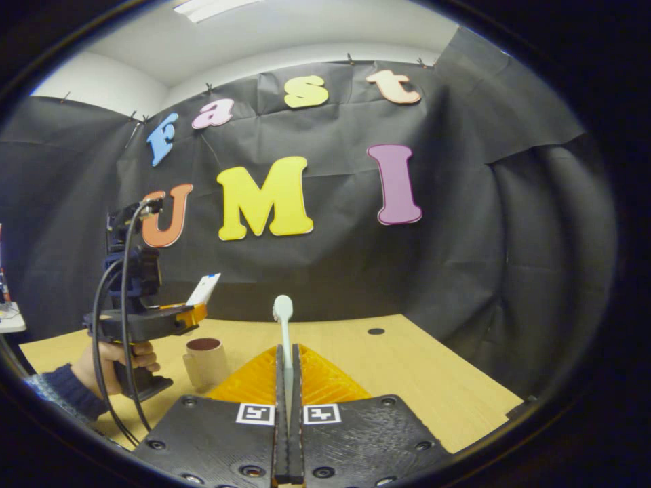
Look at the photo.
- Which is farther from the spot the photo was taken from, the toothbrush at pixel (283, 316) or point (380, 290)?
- Point (380, 290) is the more distant one.
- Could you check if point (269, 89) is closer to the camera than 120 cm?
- yes
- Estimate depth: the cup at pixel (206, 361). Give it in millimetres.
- Estimated at 287 mm.
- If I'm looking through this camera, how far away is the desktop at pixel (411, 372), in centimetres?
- 34.8 cm from the camera.
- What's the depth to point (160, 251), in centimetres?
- Estimated at 77.0 cm.
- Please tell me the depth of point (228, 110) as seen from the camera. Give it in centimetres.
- Point (228, 110) sits about 79.4 cm away.
